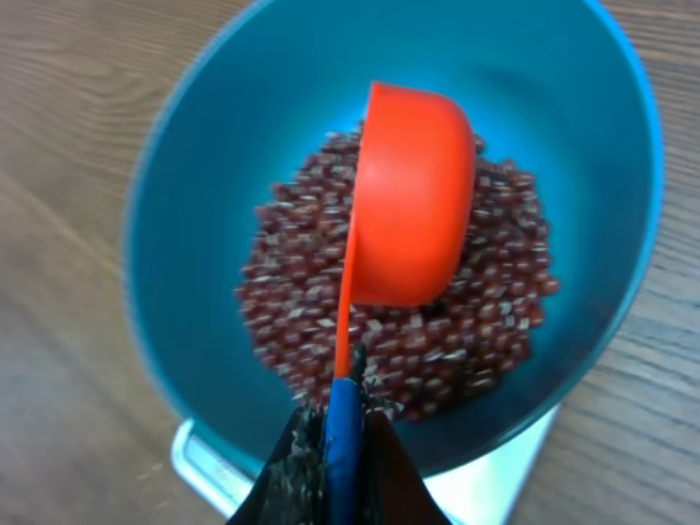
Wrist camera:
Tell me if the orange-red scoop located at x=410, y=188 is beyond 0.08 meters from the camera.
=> Yes
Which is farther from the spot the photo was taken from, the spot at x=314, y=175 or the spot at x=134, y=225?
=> The spot at x=314, y=175
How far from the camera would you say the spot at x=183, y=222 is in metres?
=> 0.189 meters
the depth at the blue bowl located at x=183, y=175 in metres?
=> 0.189 meters
